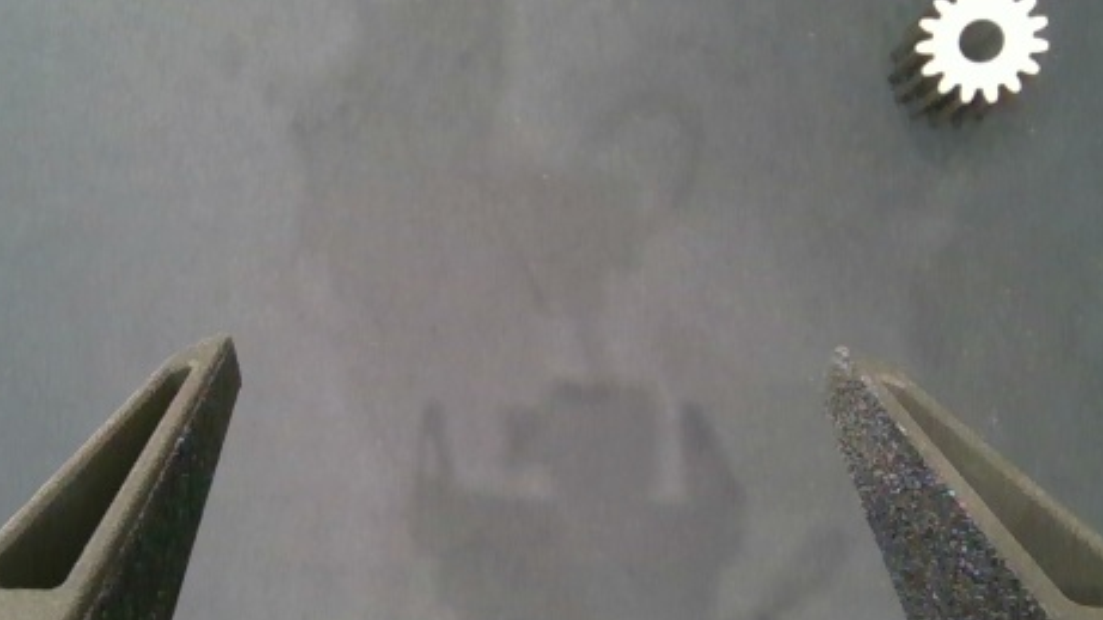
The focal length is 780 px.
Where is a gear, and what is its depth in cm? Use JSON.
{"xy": [974, 44], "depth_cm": 27.8}
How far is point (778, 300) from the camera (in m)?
0.300
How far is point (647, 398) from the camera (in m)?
0.309
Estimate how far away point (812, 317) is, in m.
0.299
